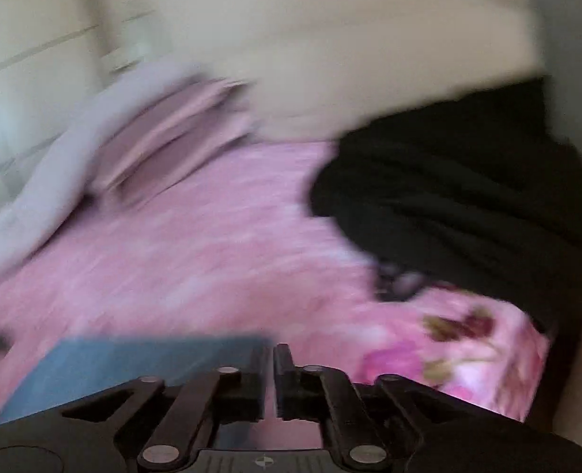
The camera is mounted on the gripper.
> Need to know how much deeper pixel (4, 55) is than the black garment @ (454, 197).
100.0 cm
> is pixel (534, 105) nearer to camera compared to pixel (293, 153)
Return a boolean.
true
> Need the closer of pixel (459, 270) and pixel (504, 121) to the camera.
pixel (459, 270)
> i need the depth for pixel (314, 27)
79.8 cm
